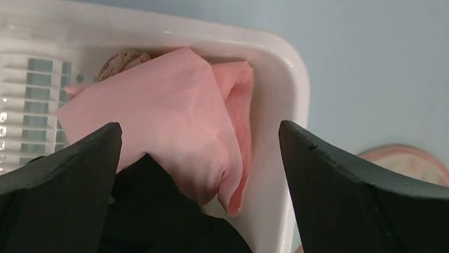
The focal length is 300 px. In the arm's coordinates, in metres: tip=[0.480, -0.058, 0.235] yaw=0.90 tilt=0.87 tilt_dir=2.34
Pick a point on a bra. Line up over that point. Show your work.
Bra: at (121, 64)
Spot straight below the gripper: (181, 108)
Offset right in the picture ~ -0.048 m
Offset up in the picture ~ 0.037 m
Picture right, in the arm's axes = (cos(yaw), sin(yaw)) = (cos(0.90), sin(0.90)) = (0.622, 0.783)
Picture up, in the arm's axes = (-sin(yaw), cos(yaw)) = (-0.783, 0.622)
Move = offset right * picture right + offset up * picture up = -0.048 * (0.622, 0.783) + 0.037 * (-0.783, 0.622) = (-0.059, -0.015) m
Target = tip + move = (0.480, -0.058) + (-0.059, -0.015) = (0.421, -0.073) m
Length of the move = sqrt((-0.059)**2 + (-0.015)**2) = 0.061 m
Lined up already (within 0.02 m)? 0.061 >= 0.02, so no
